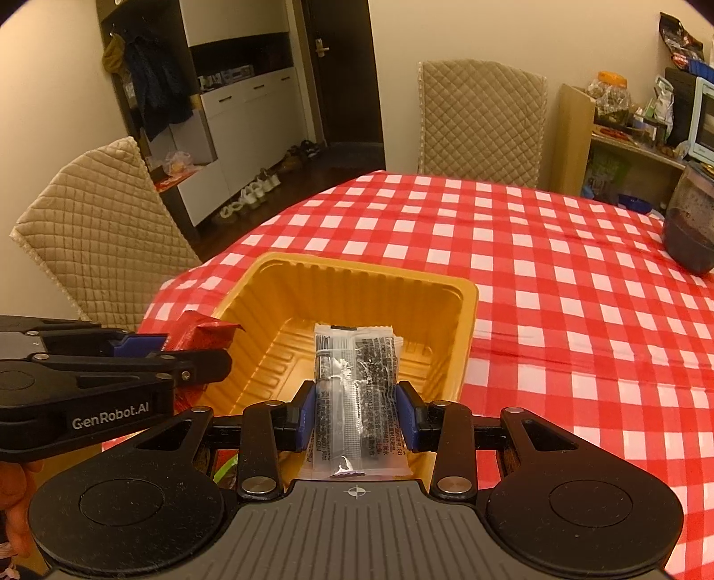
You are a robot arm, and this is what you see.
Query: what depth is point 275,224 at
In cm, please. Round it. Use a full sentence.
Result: The depth of point 275,224 is 51 cm.
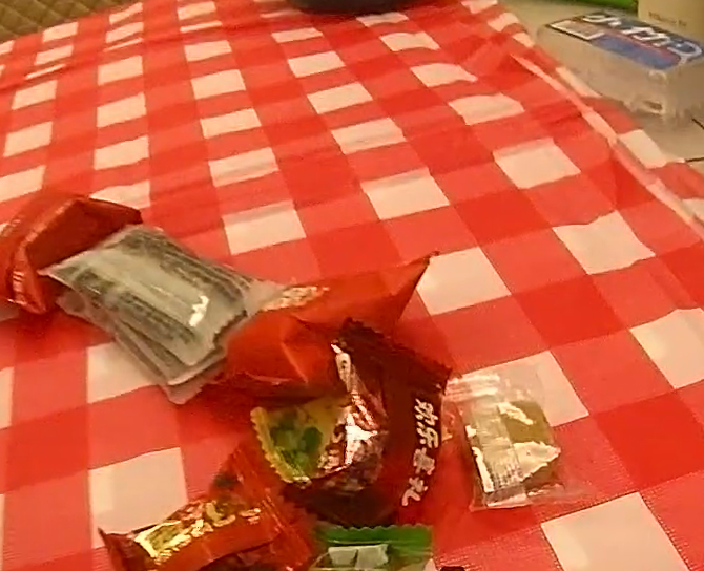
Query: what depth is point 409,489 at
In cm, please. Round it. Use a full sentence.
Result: The depth of point 409,489 is 18 cm.
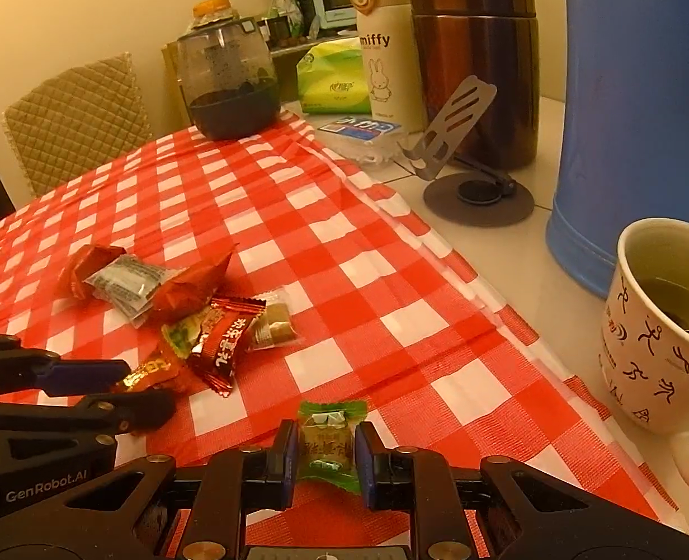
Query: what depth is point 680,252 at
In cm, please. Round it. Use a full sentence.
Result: The depth of point 680,252 is 15 cm.
